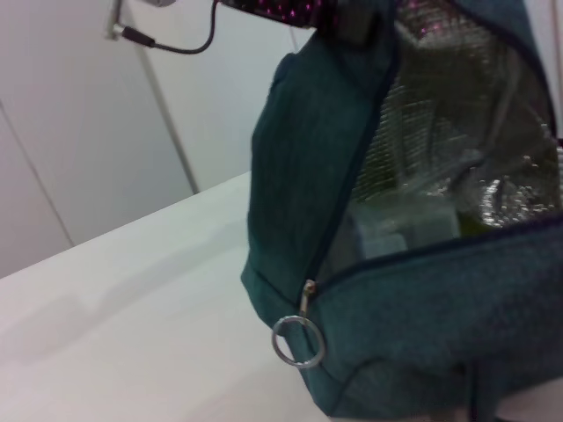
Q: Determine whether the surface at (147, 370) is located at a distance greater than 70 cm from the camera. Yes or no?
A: no
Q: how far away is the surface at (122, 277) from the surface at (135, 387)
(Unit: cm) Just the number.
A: 21.4
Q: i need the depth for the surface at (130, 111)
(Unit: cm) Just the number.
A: 153.9
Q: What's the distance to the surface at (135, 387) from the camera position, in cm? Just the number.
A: 46.6
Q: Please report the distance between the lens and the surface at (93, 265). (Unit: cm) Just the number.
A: 70.4
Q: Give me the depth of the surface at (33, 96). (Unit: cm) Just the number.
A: 143.2
